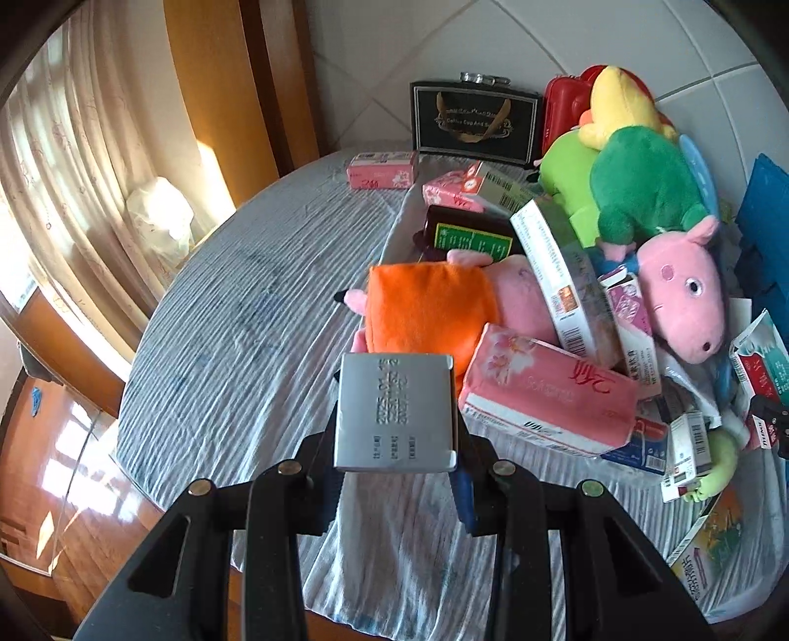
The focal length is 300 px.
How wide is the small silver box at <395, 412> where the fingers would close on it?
About 0.036 m across.

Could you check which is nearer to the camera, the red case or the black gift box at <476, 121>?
That would be the red case.

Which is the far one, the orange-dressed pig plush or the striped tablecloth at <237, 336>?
Probably the striped tablecloth.

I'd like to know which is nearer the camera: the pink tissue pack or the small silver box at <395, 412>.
The small silver box sits closer.

